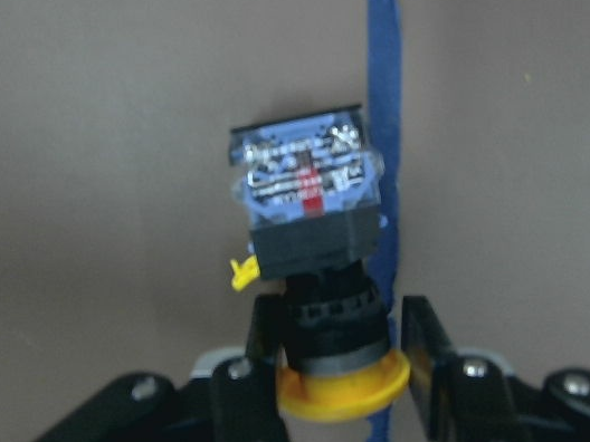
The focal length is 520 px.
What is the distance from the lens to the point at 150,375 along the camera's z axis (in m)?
0.113

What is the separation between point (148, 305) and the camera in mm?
162

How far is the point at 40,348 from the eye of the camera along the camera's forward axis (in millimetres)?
164

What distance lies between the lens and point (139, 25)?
0.482 ft

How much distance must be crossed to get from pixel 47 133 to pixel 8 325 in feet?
0.199

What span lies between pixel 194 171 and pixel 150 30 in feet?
0.136

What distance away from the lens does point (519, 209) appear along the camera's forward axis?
6.30 inches

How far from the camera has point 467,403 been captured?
9.8cm

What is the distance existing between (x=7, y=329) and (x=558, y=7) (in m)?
0.192

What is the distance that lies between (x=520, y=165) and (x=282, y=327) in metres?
0.087

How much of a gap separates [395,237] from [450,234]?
1.7 cm

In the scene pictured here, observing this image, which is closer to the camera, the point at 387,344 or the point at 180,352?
the point at 387,344

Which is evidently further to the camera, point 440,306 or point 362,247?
point 440,306

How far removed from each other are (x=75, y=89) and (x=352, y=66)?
0.080 m

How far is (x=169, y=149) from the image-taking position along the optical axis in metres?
0.153

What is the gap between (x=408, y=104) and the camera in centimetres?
15.3

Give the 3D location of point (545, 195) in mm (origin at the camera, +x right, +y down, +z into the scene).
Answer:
(77, -8, 159)

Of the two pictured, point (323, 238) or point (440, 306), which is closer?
point (323, 238)

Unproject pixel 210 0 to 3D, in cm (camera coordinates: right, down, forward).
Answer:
(-2.4, -6.2, 14.6)

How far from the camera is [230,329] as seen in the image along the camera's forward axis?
0.540ft

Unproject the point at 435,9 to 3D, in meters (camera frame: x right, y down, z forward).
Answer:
(0.041, -0.061, 0.149)
